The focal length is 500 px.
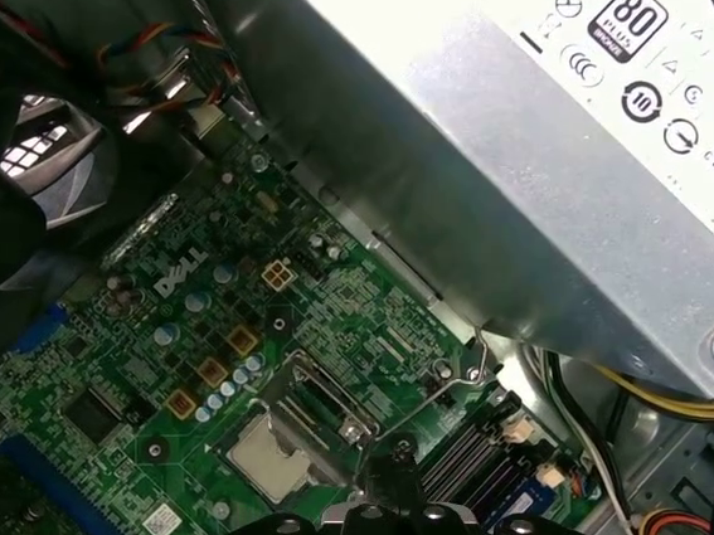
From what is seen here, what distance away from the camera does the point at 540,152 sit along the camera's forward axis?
7.8 centimetres

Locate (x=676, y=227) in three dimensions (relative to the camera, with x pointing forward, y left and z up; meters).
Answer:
(0.078, -0.051, 0.006)

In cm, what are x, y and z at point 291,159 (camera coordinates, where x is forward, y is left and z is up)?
(22.6, 3.0, 4.9)

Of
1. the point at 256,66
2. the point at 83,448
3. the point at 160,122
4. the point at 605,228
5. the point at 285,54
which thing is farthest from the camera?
the point at 83,448

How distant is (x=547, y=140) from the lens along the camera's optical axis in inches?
3.07

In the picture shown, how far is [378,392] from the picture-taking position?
0.710 ft

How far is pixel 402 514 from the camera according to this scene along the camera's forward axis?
0.362 ft

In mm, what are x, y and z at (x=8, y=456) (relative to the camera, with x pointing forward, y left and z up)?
(199, 140, -76)

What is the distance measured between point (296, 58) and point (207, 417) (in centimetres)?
15.3

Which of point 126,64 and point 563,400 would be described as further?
point 563,400

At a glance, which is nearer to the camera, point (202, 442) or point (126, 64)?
point (126, 64)

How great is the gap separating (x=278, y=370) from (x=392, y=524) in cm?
11.9

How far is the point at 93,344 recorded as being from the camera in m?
0.213

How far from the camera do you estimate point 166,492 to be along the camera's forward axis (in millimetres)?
211

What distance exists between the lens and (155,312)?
21.5cm

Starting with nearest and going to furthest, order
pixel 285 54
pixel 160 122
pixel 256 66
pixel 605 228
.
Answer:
pixel 605 228 < pixel 285 54 < pixel 256 66 < pixel 160 122

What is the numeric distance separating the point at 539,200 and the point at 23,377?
8.86 inches

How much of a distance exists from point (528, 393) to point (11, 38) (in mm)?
222

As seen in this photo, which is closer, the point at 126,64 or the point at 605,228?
the point at 605,228

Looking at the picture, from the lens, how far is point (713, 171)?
78 millimetres

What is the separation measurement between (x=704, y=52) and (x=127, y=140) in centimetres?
13.4

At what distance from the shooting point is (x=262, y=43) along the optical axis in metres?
0.119

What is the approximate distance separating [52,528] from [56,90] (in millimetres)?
171
